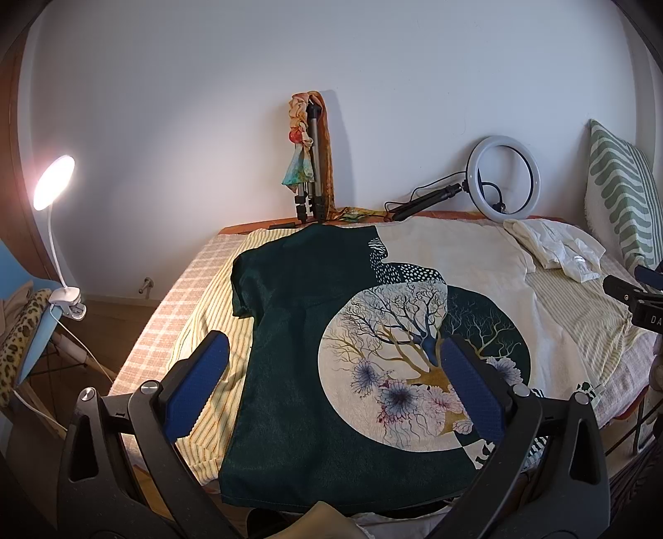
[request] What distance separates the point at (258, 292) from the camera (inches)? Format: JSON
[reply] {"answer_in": 16.3}
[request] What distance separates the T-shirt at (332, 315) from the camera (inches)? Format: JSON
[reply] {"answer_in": 14.2}
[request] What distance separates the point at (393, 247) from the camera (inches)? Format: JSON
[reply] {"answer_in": 20.0}
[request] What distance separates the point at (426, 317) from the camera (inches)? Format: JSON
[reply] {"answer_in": 13.3}
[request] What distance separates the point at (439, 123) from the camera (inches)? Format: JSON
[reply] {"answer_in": 21.6}
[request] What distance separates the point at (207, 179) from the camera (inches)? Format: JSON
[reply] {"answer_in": 25.4}
